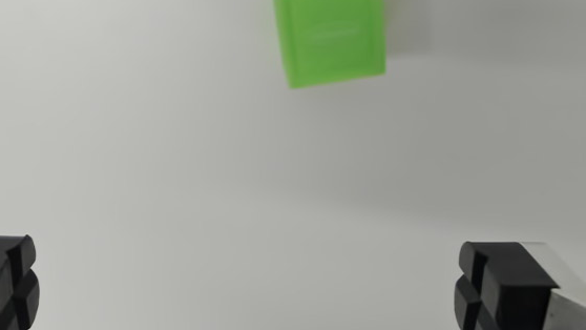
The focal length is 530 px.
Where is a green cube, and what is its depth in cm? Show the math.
Location: (328, 12)
Edge pixels: (280, 35), (382, 18)
Size in pixels = sqrt((382 - 280)^2 + (35 - 18)^2) = 103 px
Physical size: about 5.5 cm
Distance = focal length * physical size / size in pixels = 530 * 5.5 / 103 = 28.3 cm
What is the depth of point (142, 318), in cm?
39.3
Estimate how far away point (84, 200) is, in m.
0.365
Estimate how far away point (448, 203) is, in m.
0.367
